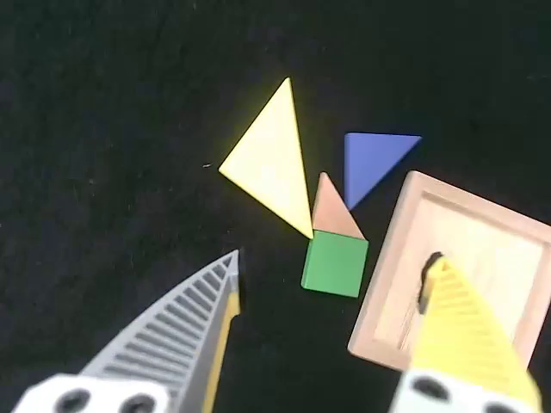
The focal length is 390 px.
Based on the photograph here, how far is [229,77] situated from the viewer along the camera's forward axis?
230mm

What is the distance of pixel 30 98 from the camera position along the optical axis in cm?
21.3

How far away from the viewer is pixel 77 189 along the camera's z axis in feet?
0.713

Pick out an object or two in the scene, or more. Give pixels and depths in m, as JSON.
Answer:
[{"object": "blue triangle", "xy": [370, 158], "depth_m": 0.237}, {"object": "tan triangle", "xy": [331, 211], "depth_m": 0.237}, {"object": "green square", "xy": [335, 262], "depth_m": 0.233}, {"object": "yellow triangle", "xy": [271, 158], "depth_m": 0.234}]

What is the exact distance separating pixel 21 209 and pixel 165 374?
178 mm

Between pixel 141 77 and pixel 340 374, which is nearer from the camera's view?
pixel 141 77

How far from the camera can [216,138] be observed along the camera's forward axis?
229mm

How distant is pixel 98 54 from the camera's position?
21.8 cm

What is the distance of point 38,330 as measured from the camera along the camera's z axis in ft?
0.709

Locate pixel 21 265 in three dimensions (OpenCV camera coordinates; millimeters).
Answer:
(-133, 35, 214)

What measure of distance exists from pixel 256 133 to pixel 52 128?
11.2cm

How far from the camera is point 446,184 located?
249 mm

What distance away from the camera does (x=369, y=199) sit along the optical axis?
0.798 feet

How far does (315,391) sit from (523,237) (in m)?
0.169

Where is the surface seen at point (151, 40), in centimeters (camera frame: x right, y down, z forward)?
(-6.5, -9.1, 22.3)

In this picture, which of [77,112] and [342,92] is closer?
[77,112]

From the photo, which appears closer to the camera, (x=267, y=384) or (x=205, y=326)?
(x=205, y=326)

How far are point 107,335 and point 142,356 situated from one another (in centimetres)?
15.8
